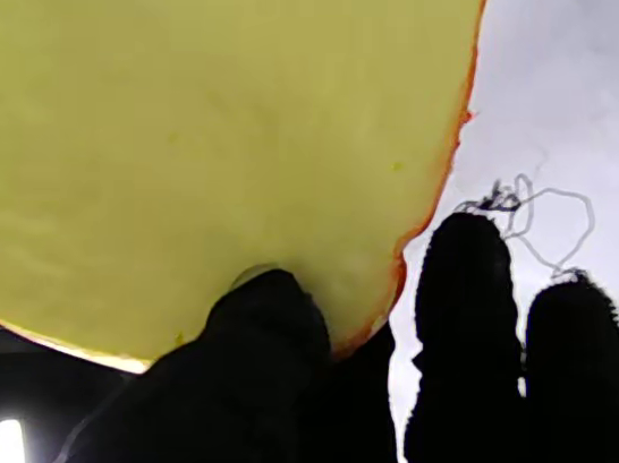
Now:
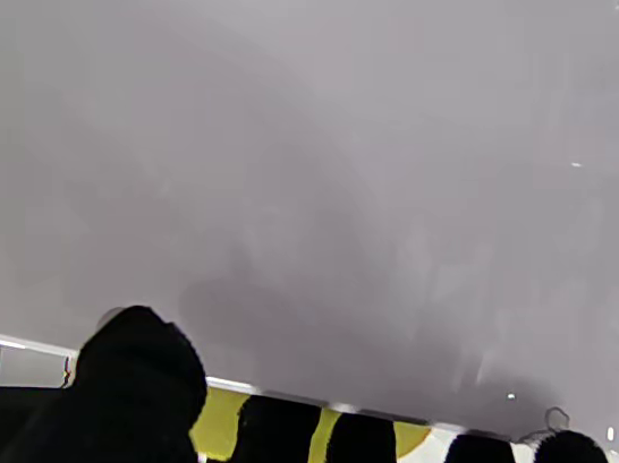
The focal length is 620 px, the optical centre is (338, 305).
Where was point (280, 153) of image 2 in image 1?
out of view
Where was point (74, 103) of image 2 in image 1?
out of view
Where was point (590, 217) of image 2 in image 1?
out of view
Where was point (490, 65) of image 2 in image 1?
out of view
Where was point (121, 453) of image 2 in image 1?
on the gripper
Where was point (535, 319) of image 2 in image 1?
out of view
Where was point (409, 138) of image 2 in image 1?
out of view
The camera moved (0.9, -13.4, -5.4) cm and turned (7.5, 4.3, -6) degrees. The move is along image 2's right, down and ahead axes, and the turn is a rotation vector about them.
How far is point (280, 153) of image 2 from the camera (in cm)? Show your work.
Match in image 1: out of view, so can't triangulate
Depth by eye ≈ 13.4 cm
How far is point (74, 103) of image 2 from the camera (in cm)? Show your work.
Match in image 1: out of view, so can't triangulate
Depth by eye ≈ 13.3 cm
